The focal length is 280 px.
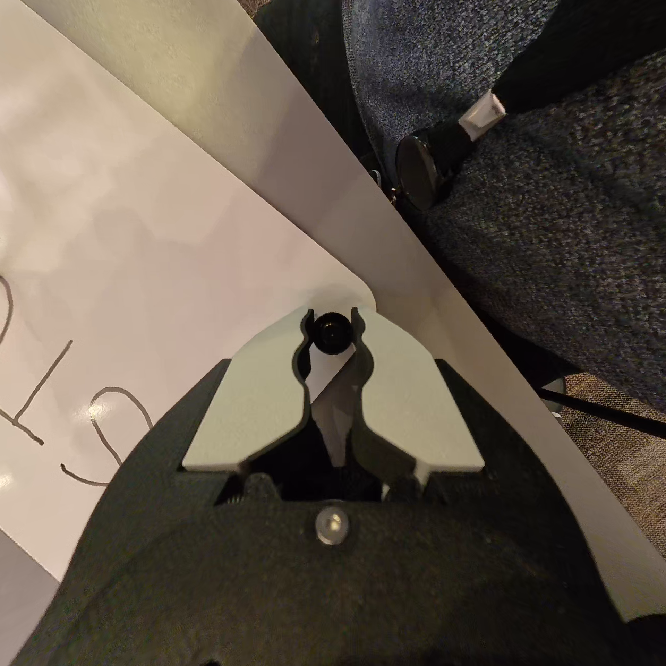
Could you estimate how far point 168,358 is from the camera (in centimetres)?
15.1

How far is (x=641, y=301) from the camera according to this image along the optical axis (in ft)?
0.277

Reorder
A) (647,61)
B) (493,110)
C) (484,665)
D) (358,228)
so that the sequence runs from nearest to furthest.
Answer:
1. (484,665)
2. (647,61)
3. (493,110)
4. (358,228)

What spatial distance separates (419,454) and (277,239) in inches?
4.95

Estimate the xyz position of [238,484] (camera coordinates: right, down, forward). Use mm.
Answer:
(-21, 34, 62)

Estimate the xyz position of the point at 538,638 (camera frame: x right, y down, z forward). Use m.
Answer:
(0.028, 0.041, 0.038)

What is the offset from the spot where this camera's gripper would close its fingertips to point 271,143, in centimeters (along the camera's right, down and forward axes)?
(-3.4, -9.1, 0.7)

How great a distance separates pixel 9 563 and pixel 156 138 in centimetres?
24.6

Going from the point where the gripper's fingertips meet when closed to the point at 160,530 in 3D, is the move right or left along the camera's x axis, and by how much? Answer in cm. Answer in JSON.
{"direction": "left", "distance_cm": 3.3}

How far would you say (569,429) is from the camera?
84.1cm

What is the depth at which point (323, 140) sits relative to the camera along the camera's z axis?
5.87 inches

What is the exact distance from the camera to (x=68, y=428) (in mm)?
152

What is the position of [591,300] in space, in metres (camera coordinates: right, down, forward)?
(0.090, -0.011, 0.097)

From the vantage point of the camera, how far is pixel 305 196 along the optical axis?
14.9 cm

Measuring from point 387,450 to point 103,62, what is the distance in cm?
23.9

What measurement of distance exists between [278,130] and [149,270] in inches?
4.03

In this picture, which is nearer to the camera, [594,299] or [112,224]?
[594,299]

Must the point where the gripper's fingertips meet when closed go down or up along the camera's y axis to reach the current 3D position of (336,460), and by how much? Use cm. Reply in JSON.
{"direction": "down", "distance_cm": 7.8}

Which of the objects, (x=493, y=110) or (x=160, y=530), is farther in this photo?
(x=493, y=110)

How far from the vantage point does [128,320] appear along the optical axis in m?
0.152

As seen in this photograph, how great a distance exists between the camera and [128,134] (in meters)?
0.152

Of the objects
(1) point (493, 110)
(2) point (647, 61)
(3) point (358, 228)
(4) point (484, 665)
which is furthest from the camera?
(3) point (358, 228)

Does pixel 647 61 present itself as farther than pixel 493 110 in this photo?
No

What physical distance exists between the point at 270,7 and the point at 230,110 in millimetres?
71

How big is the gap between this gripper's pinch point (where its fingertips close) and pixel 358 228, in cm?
4.7

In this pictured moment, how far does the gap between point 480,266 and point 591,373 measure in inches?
2.92

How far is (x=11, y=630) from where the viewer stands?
154mm
